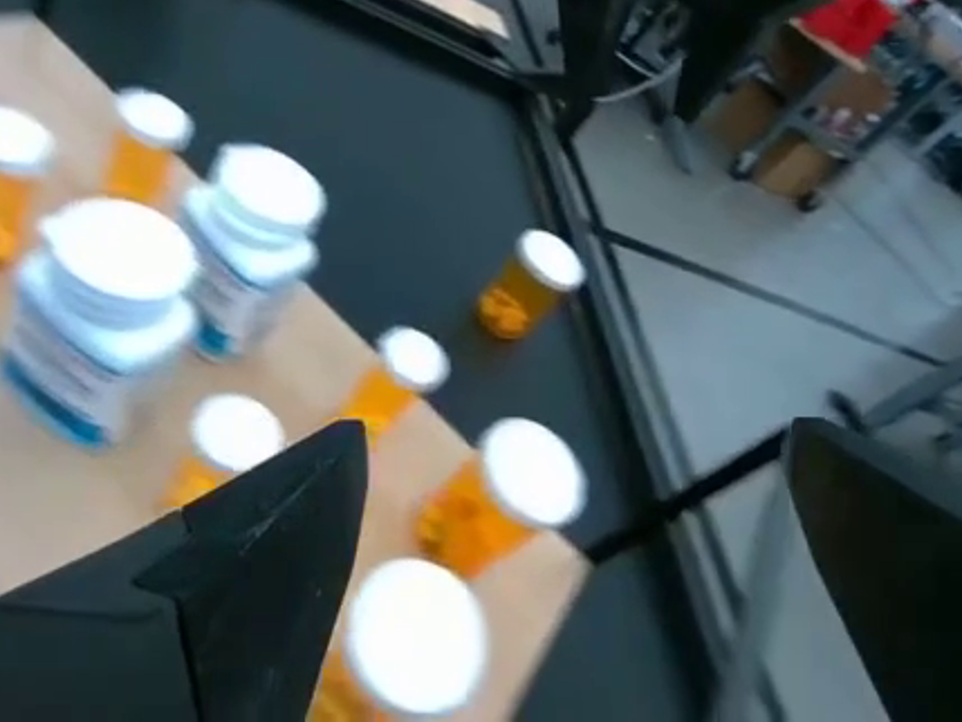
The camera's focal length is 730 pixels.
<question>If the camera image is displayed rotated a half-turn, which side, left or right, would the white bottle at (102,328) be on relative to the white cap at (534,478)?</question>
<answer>Right</answer>
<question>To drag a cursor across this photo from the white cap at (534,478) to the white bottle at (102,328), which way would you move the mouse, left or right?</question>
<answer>Left</answer>
